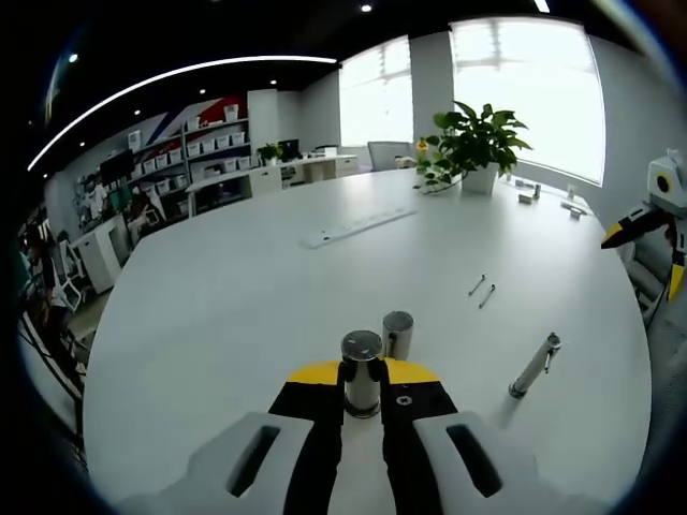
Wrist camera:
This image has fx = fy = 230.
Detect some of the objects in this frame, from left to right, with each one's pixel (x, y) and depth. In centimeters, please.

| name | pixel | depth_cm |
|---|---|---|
| white storage bin | [208, 145] | 353.5 |
| white storage bin | [231, 112] | 354.9 |
| white storage bin | [237, 138] | 386.7 |
| white desk | [262, 178] | 245.8 |
| green potted plant | [268, 153] | 275.3 |
| grey office chair | [383, 155] | 155.8 |
| green potted plant | [470, 148] | 65.4 |

